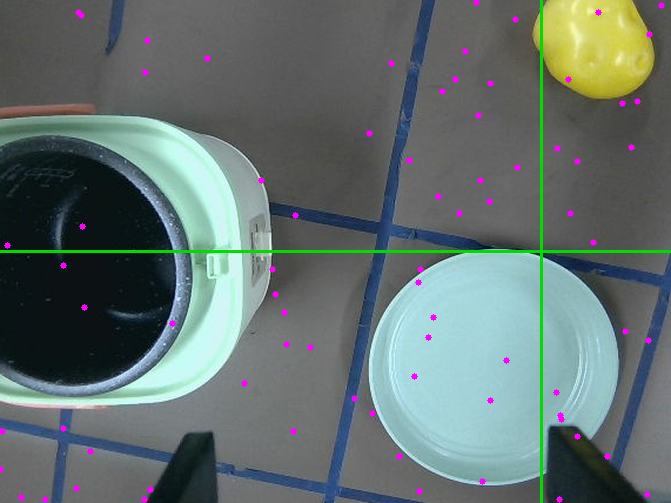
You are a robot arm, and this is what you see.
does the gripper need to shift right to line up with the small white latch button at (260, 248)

no

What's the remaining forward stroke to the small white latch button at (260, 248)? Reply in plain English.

The approach-axis offset between the TCP and the small white latch button at (260, 248) is 21.0cm.

